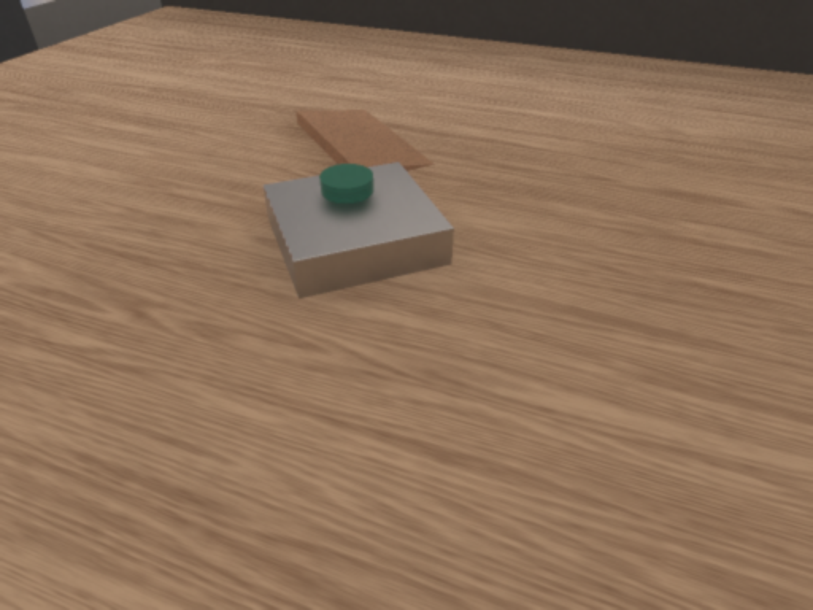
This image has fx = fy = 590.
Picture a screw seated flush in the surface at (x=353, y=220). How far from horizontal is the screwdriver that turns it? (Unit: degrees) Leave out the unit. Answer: 90
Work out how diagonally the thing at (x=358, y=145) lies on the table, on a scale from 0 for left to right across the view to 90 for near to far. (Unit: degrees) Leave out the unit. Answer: 62
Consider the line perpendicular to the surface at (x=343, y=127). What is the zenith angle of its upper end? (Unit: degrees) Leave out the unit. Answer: 10
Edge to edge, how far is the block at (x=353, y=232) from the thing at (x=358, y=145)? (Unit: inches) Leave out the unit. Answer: 1.3
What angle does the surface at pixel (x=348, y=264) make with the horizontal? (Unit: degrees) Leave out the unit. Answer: 90
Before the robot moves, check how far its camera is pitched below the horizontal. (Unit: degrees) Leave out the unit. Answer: 39
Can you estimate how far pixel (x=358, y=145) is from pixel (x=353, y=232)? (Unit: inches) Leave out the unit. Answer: 7.0
